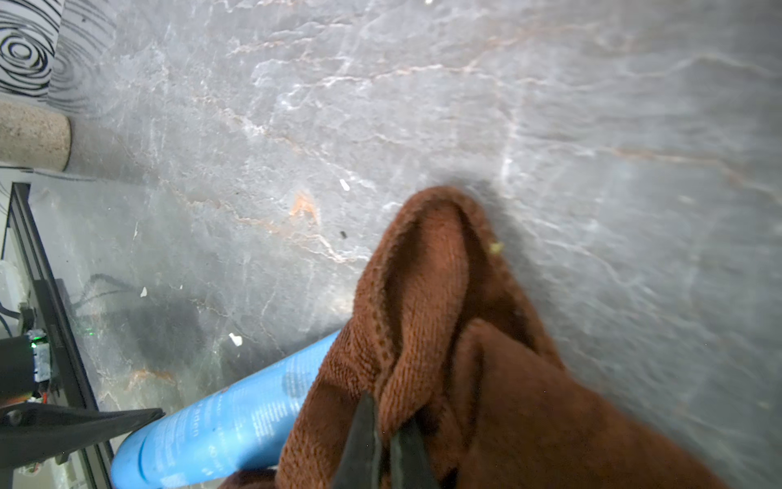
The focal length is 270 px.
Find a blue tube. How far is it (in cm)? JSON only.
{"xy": [226, 433], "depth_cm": 11.2}
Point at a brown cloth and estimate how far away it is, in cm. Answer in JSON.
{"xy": [444, 343], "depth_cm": 7.5}
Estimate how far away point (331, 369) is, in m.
0.094
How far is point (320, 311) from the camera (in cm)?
12.5
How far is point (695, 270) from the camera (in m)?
0.067
